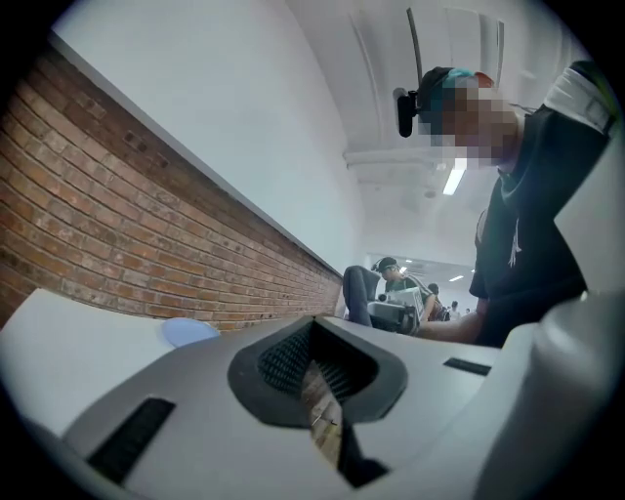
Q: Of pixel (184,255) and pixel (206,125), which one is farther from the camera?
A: Pixel (184,255).
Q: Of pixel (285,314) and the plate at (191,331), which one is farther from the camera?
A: Pixel (285,314).
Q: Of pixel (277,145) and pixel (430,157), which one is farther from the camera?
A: Pixel (430,157).
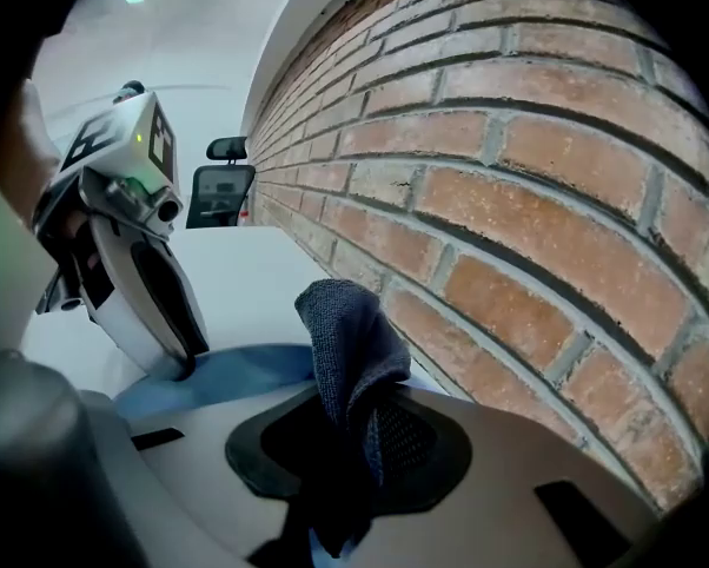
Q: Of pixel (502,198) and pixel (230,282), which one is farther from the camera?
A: Pixel (230,282).
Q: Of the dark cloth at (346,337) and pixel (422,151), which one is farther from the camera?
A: Pixel (422,151).
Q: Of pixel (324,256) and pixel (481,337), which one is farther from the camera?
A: Pixel (324,256).
